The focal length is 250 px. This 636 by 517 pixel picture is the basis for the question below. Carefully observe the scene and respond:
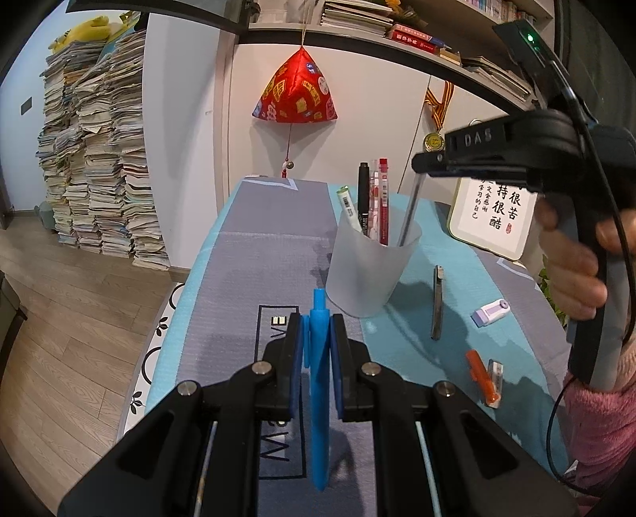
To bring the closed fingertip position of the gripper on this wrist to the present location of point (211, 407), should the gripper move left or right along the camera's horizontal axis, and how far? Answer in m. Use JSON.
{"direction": "left", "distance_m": 0.034}

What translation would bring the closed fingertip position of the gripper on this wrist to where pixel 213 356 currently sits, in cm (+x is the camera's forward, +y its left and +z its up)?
(5.2, 9.1, -4.8)

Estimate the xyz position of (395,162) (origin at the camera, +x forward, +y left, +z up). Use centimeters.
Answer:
(64.6, -22.1, 28.4)

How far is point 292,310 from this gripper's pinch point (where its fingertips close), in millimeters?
111

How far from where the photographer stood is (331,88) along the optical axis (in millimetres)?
508

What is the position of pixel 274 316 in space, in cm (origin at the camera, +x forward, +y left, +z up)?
(22.8, 4.3, -5.5)

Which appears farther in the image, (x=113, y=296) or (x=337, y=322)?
(x=113, y=296)

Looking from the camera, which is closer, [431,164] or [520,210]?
[431,164]

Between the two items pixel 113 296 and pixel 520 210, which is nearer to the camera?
pixel 520 210

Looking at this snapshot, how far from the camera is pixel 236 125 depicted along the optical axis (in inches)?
22.30

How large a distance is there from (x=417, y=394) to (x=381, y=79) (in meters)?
0.672

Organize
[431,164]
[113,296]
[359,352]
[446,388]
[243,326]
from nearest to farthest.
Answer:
1. [446,388]
2. [359,352]
3. [431,164]
4. [243,326]
5. [113,296]

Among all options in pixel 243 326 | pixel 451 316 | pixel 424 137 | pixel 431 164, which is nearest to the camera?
pixel 431 164

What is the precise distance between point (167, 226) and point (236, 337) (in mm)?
689

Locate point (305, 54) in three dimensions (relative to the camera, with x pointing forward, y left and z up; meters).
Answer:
(0.421, 0.034, 0.480)

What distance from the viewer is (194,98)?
0.450 meters

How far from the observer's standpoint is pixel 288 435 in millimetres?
143

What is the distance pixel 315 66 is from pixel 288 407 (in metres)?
0.609

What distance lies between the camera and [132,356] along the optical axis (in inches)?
23.04

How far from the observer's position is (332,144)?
614mm

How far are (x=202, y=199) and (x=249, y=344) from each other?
0.585 m

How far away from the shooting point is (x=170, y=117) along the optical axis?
0.472 meters

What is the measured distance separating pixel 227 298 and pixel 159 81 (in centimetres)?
61.5

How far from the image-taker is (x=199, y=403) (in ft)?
0.192

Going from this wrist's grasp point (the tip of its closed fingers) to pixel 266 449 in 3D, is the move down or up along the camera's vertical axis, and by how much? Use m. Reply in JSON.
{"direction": "down", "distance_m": 0.100}

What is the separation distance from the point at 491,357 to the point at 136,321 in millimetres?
991

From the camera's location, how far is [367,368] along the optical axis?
76 millimetres
